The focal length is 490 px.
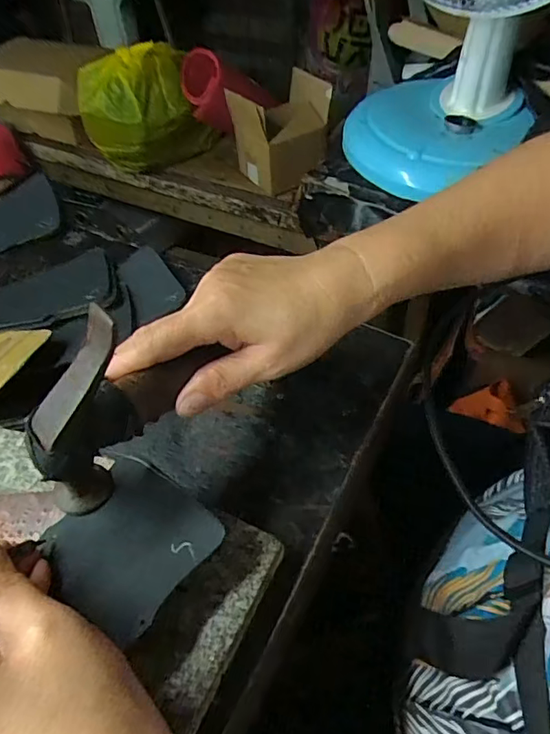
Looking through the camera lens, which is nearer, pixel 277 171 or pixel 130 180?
pixel 277 171

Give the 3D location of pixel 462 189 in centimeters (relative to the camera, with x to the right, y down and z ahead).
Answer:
(11.2, -10.6, 29.3)

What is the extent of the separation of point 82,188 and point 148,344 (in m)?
1.196

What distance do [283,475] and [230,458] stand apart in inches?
1.48

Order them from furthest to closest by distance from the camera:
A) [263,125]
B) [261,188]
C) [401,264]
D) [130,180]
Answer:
1. [130,180]
2. [261,188]
3. [263,125]
4. [401,264]

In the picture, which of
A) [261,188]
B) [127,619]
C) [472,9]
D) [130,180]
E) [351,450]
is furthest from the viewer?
[130,180]

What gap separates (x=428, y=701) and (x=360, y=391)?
0.201m

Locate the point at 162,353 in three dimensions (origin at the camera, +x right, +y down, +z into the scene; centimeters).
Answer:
(-5.6, -0.7, 24.5)

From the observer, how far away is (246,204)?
39.73 inches

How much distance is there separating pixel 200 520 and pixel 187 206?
0.955 m

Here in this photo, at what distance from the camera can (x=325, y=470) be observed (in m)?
0.312

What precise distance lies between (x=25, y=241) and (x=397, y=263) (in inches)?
15.33

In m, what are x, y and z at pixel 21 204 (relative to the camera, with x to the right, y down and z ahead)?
(-0.268, -0.172, 0.517)

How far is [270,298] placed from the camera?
0.249 meters

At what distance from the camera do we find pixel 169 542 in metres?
0.247

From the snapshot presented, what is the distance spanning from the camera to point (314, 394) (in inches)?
13.65

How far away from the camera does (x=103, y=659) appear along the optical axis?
178 mm

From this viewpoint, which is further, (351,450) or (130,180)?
(130,180)

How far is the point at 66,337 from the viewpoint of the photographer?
1.292ft

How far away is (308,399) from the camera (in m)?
0.345

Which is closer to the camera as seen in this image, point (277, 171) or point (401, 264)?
point (401, 264)

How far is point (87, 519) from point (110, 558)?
1.01 inches

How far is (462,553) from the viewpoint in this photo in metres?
0.337
